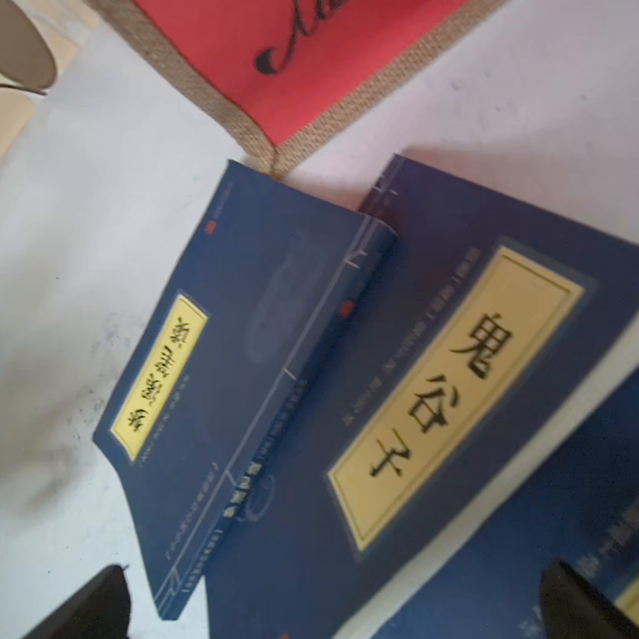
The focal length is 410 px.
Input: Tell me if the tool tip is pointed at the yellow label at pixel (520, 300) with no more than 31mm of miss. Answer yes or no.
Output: no
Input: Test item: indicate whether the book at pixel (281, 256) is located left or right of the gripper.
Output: left
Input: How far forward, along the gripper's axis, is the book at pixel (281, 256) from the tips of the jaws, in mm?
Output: 138
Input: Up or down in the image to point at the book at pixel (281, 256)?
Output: up
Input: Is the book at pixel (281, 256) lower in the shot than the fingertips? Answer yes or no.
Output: no
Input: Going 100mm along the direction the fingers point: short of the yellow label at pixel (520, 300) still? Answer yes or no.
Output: no
